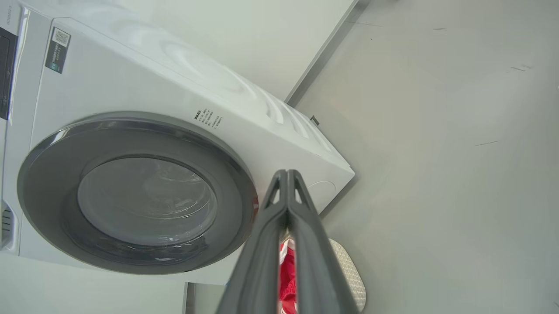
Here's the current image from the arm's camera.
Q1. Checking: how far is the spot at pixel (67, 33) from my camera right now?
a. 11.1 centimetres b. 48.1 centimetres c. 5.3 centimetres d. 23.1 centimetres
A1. d.

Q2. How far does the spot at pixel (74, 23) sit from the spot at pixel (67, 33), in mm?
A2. 22 millimetres.

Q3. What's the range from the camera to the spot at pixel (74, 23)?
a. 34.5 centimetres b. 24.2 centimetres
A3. b.

